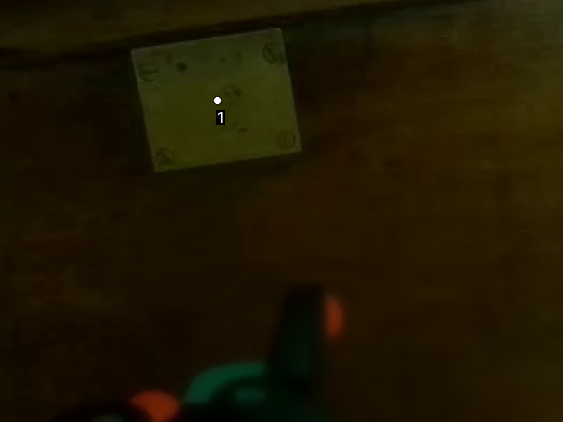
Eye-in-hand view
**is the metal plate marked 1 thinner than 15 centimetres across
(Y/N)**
Y

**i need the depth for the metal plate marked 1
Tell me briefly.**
Maybe 42.9 centimetres.

